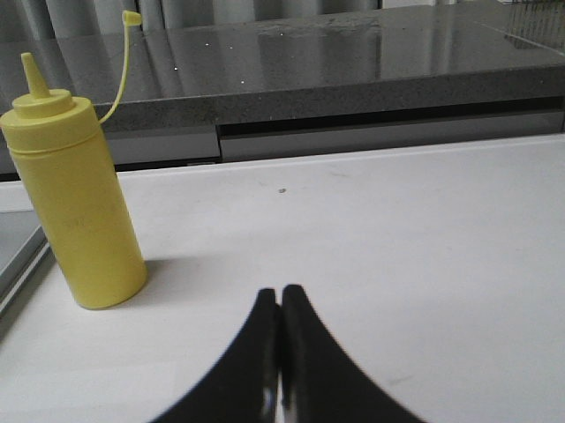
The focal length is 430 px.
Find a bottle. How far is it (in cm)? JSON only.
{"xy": [56, 141], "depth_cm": 29.2}
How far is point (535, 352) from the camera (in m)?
0.294
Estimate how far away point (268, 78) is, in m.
0.594
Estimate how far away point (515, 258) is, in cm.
37.7
